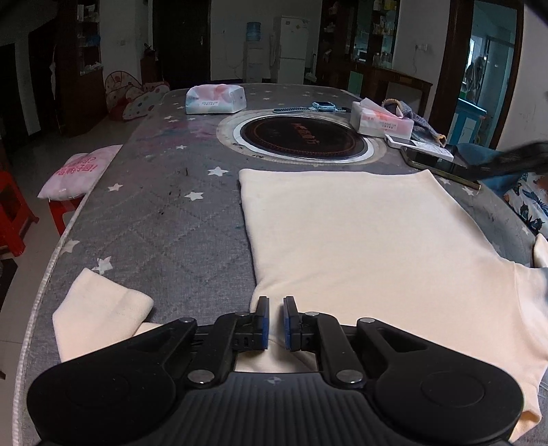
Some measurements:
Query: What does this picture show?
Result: A cream garment is spread out on a dark grey table in a room, with a black gripper in the foreground and a few small items towards the back of the table.
Query: Which object, the cream shirt located at <360, 233> or the tissue pack located at <215, 100>, has more distance to the camera?
Result: the tissue pack
Query: Please verify whether the lens is less than 10 cm from the grey star-patterned table located at <164, 233>.
Result: no
Query: Give me the direct distance from the surface at <424, 204> to the cream shirt located at <360, 233>.
Result: 12.3 cm
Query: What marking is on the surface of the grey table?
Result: It has small white stars on it.
